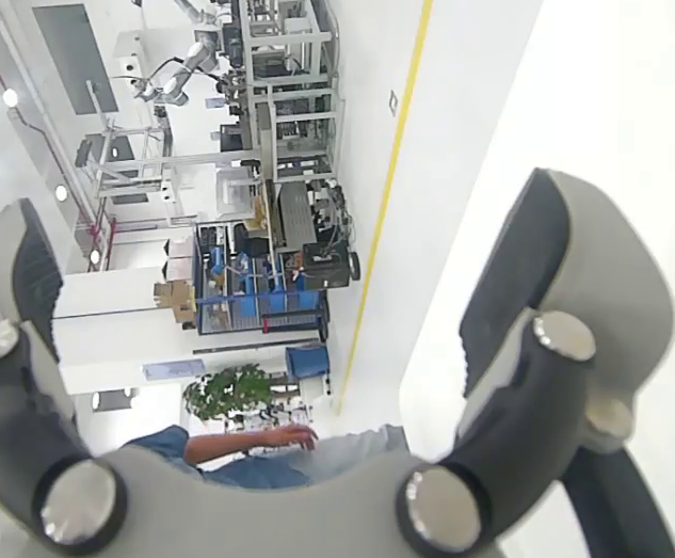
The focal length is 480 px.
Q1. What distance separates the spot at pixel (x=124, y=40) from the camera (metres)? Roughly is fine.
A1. 4.96 m

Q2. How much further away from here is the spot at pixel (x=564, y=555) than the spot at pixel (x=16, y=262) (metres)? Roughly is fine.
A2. 0.38 m

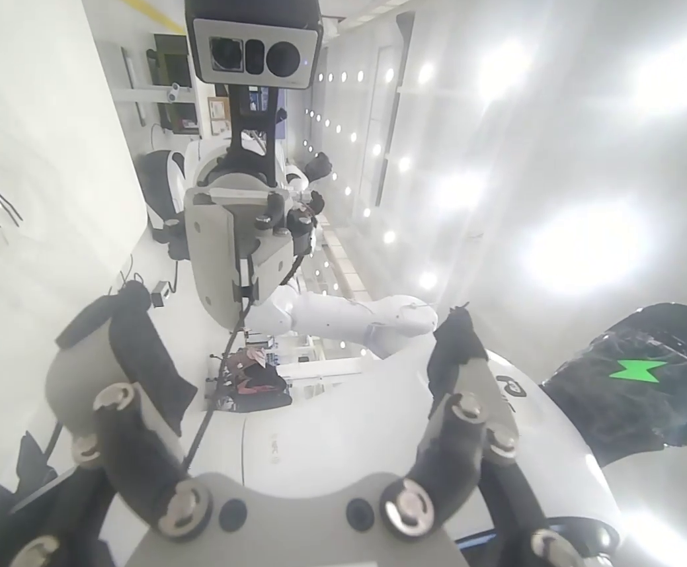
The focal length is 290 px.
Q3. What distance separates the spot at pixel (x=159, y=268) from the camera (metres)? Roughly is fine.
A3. 2.38 m

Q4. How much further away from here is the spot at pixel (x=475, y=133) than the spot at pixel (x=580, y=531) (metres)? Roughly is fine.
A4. 4.21 m

